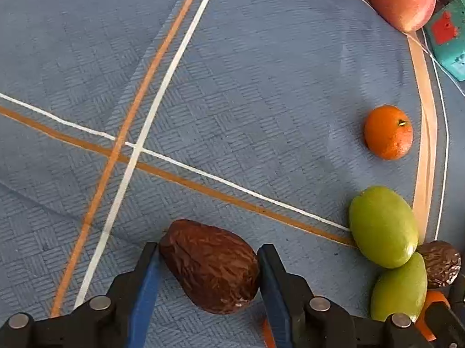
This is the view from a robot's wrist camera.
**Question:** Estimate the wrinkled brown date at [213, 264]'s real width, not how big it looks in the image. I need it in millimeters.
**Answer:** ~30 mm

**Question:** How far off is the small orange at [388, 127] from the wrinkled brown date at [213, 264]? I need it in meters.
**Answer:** ~0.138 m

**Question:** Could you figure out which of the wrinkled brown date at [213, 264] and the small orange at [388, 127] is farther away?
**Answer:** the small orange

